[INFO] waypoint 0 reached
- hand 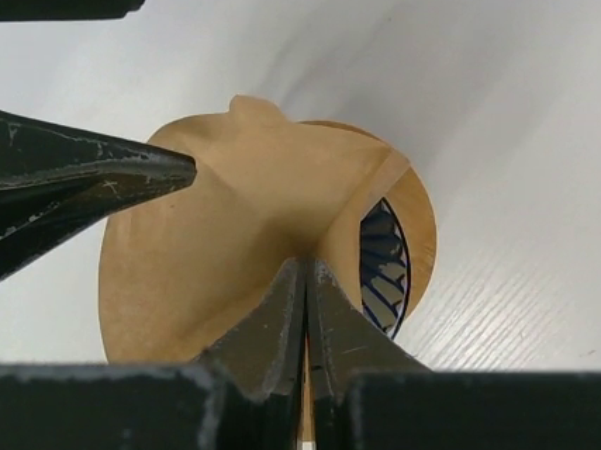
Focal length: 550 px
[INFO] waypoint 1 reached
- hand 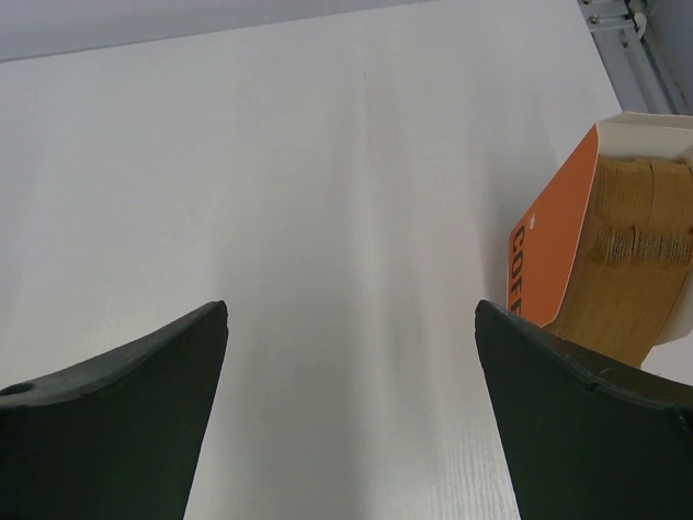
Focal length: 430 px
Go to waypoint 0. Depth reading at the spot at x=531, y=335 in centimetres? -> ~36.6 cm.
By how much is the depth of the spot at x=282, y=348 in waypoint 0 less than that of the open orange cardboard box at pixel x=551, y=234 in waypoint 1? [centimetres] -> 15.5 cm.
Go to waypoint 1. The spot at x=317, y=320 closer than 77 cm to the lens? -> Yes.
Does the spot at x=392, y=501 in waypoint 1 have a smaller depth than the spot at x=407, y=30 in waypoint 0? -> Yes.
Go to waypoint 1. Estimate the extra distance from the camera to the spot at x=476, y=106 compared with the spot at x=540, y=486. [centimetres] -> ~28.2 cm.
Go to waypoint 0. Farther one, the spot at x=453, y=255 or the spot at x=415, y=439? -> The spot at x=453, y=255.
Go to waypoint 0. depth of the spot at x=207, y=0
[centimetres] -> ~38.0 cm.
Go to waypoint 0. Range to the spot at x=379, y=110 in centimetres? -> ~36.8 cm.
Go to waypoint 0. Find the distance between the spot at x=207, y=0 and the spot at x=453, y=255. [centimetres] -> ~24.5 cm.
